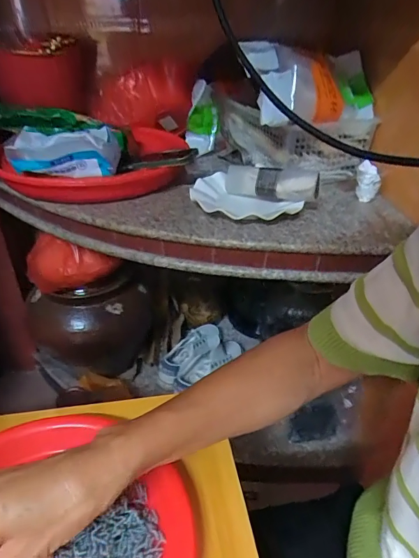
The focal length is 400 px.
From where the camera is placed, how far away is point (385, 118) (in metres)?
0.721

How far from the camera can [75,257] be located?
0.793 m

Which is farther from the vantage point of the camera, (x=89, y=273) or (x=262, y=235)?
(x=89, y=273)

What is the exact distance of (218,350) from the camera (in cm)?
101.7

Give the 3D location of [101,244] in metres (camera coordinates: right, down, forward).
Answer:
(-0.171, -0.055, 0.629)

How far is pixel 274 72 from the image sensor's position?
635 mm

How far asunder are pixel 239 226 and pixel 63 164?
0.285m

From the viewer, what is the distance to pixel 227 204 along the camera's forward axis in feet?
2.168

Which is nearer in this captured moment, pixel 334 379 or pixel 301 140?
pixel 334 379

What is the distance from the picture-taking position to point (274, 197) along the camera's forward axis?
644 mm

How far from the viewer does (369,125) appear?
724mm

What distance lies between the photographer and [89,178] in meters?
0.606

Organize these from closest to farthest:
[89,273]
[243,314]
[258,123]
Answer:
[258,123] → [89,273] → [243,314]

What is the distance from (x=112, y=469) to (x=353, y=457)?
0.750 metres

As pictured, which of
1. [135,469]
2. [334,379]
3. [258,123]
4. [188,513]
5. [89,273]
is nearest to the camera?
[135,469]

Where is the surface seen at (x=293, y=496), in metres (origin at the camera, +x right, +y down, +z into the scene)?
(0.178, 0.462, 0.840)

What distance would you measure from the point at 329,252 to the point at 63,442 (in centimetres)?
40.4

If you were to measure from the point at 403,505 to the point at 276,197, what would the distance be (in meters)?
0.469

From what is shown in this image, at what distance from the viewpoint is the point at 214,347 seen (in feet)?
3.249

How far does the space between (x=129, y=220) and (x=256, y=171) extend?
221 millimetres

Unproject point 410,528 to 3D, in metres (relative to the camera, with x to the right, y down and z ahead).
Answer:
(0.137, 0.170, 0.270)

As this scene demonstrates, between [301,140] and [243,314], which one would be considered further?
[243,314]

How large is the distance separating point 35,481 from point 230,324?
0.979m
